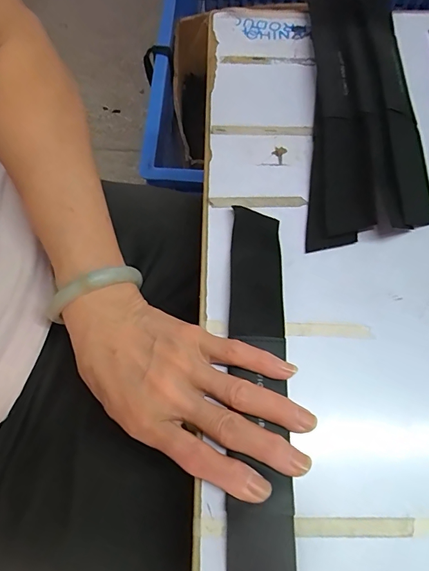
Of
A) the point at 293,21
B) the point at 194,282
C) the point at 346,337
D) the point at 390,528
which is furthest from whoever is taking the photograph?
the point at 293,21

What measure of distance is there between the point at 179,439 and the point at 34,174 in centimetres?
19.4

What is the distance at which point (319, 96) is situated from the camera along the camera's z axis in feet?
1.117

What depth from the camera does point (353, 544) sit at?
0.768 ft

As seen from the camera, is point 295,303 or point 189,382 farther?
point 295,303

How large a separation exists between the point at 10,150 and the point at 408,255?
0.957 feet

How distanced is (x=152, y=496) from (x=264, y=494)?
0.098 meters

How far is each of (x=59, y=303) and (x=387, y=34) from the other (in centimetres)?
36.2

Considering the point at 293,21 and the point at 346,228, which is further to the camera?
the point at 293,21

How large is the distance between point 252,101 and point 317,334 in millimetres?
242

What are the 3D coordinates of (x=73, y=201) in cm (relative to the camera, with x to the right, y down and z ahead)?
(-9.6, -5.7, 26.7)

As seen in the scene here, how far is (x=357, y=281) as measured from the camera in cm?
29.5

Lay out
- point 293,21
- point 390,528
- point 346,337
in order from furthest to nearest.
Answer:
point 293,21, point 346,337, point 390,528

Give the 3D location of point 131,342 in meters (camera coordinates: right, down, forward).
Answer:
(-0.055, 0.037, 0.260)

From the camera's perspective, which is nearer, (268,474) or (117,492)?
(268,474)

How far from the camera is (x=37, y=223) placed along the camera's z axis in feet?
0.885

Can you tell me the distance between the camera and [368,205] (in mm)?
300

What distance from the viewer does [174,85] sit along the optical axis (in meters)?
0.754

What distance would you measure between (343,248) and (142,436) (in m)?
0.193

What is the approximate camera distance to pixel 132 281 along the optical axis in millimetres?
283

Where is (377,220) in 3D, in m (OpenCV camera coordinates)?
(0.121, -0.049, 0.299)

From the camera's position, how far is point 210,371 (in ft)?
0.828

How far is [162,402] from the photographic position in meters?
0.245
